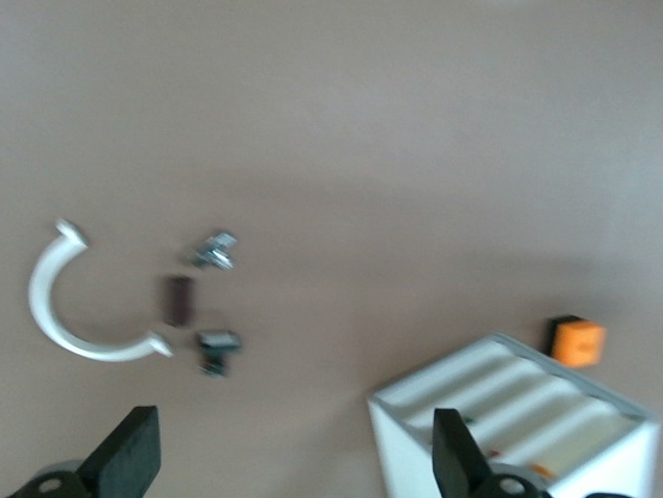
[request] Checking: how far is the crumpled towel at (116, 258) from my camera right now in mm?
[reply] no crumpled towel visible
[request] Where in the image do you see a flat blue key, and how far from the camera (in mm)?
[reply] flat blue key not found
